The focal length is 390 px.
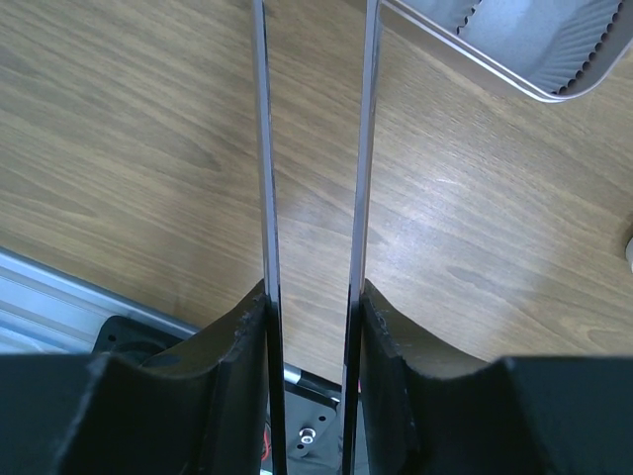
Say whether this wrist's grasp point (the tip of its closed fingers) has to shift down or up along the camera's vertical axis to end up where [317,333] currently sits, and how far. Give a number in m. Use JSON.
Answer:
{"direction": "down", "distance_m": 0.056}

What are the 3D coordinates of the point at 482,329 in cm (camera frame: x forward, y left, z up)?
(30.3, -12.8, -7.0)

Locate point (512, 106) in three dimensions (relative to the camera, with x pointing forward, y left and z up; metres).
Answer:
(0.233, -0.117, 0.081)

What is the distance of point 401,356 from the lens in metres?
0.075

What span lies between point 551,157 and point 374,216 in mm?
119

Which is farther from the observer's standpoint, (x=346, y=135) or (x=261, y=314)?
(x=346, y=135)

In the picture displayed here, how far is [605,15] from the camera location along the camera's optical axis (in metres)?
0.190

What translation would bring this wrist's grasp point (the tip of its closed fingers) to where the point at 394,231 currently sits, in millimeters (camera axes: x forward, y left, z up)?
(117, -53, 24)

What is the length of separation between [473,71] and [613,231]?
0.515ft

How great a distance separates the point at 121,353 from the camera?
29.8 cm

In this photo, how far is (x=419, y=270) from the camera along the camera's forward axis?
0.280 metres

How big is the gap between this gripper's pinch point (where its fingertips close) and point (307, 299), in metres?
0.142

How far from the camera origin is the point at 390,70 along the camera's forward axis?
22.3 centimetres

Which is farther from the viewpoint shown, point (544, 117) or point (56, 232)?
point (56, 232)

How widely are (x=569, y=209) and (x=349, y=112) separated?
16.5 cm

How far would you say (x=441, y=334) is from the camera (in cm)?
30.5

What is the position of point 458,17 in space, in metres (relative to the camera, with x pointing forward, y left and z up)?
(0.210, -0.076, 0.122)

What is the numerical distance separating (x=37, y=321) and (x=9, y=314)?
2.0 cm

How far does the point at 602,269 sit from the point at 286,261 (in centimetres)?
23.2

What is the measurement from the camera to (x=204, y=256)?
0.273 metres

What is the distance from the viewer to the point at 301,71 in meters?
0.223

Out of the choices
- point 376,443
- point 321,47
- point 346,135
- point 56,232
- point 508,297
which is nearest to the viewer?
point 376,443

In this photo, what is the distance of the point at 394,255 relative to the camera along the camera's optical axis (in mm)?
274

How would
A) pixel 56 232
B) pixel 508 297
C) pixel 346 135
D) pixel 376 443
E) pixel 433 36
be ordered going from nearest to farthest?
pixel 376 443, pixel 433 36, pixel 346 135, pixel 56 232, pixel 508 297

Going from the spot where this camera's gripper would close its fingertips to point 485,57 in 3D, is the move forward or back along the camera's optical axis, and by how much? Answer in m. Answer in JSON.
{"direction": "forward", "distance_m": 0.025}

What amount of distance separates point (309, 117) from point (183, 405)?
207 mm

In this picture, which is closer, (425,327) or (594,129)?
(594,129)
